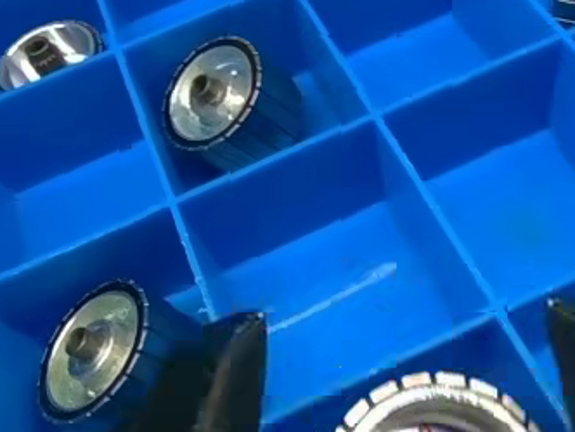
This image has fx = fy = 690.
How far from the camera would you say the surface at (480, 78) is? Answer: 168 millimetres
Which has more distance from the camera: the surface at (342, 292) or the surface at (116, 365)? Answer: the surface at (342, 292)
Give me the range from the camera to the surface at (510, 195). Answer: 187 millimetres
Report the depth value at the surface at (568, 217). Answer: 179 millimetres
